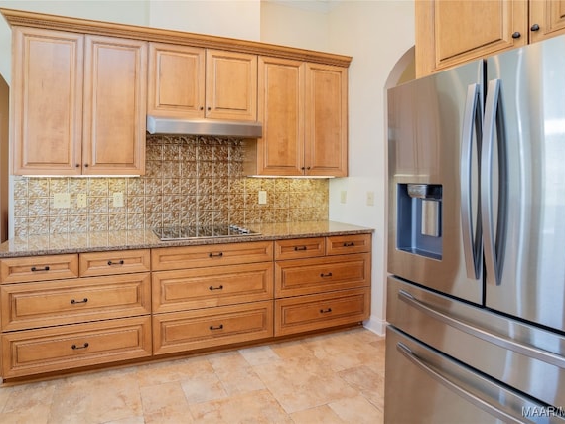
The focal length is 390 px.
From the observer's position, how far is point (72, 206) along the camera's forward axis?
117 inches

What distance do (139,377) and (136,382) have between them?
0.06m

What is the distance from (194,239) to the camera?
106 inches

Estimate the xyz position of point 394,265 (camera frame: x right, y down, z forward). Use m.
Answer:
(0.50, 0.24, 1.76)

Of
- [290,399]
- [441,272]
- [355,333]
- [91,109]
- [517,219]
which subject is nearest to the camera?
[517,219]

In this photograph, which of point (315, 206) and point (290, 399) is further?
point (315, 206)

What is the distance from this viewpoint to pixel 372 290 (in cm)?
340

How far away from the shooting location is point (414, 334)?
1654 millimetres

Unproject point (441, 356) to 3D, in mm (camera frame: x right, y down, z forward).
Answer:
(602, 550, 1508)

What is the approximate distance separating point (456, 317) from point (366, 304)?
6.48 ft

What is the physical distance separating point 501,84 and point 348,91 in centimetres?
246

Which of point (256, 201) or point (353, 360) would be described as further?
point (256, 201)

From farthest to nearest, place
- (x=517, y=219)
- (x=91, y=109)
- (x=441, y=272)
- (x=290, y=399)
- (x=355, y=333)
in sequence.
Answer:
(x=355, y=333) → (x=91, y=109) → (x=290, y=399) → (x=441, y=272) → (x=517, y=219)

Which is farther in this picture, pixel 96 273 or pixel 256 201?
pixel 256 201

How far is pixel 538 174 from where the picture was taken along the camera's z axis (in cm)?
118

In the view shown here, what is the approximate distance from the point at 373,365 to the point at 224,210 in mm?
1751

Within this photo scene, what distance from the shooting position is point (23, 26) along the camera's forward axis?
8.36ft

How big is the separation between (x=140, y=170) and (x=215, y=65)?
40.2 inches

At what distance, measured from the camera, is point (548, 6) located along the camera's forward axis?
1.36 m

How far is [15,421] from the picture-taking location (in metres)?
1.99

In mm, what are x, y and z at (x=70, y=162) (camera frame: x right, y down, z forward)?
(-1490, -350, 2702)

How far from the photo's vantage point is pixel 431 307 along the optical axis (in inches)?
61.6

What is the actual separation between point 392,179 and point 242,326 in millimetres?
1705
